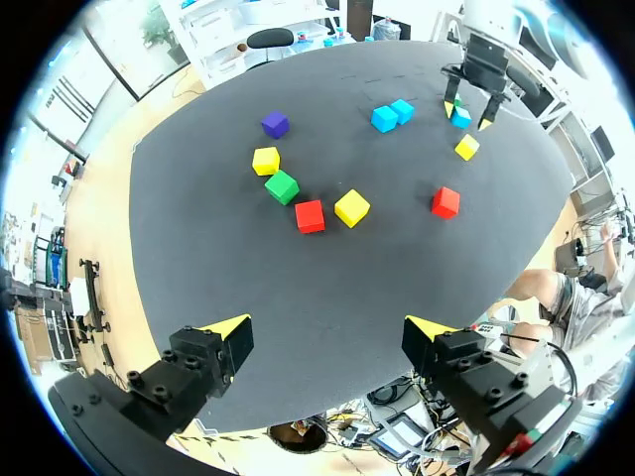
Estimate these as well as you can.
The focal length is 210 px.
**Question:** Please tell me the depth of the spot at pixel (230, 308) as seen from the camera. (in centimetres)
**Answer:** 24.8 centimetres.

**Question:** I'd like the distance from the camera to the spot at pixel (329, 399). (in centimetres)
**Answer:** 21.8 centimetres.

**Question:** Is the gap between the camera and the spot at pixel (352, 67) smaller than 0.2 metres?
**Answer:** No.

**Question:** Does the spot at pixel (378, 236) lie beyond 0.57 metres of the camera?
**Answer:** No.

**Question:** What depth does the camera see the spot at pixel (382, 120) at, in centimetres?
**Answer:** 27.7 centimetres.

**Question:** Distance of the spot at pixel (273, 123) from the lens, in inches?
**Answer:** 10.9 inches.

